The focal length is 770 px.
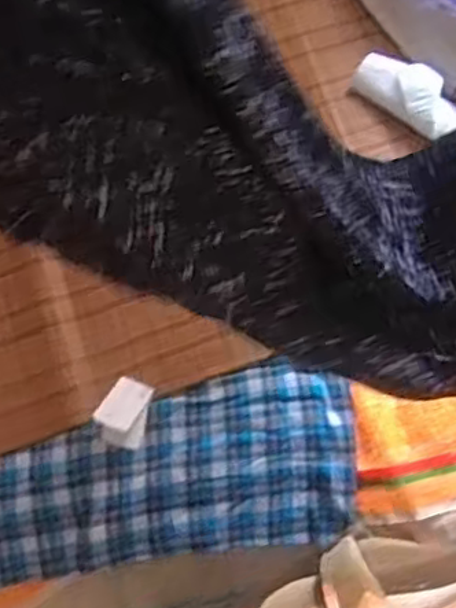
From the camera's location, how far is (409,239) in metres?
0.423

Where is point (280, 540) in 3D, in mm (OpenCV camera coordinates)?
(60, 262, 871)

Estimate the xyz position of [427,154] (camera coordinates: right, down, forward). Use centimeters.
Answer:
(11.7, -8.8, 43.5)

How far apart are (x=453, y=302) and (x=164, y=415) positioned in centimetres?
52.4

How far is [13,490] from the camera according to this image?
2.905ft

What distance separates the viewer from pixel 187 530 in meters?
0.873

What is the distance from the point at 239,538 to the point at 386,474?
178 mm

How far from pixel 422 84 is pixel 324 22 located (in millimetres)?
186

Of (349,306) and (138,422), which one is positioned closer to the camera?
(349,306)

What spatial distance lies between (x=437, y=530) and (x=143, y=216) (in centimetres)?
71.3

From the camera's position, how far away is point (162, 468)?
2.858 feet

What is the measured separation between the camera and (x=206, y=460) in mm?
873

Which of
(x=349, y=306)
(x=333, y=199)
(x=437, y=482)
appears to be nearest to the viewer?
(x=333, y=199)

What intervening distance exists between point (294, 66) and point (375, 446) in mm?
491

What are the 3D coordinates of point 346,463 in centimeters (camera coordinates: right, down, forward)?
(13.4, 17.7, 86.2)

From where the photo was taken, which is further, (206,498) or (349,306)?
(206,498)

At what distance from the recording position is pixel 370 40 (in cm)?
100.1

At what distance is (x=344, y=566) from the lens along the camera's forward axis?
33.6cm

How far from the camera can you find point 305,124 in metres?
0.289

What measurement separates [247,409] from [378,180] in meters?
0.485

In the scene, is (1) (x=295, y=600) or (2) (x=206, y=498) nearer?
(1) (x=295, y=600)

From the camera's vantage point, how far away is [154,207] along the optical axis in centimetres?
24.9

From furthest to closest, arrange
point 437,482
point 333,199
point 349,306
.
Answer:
point 437,482 > point 349,306 > point 333,199
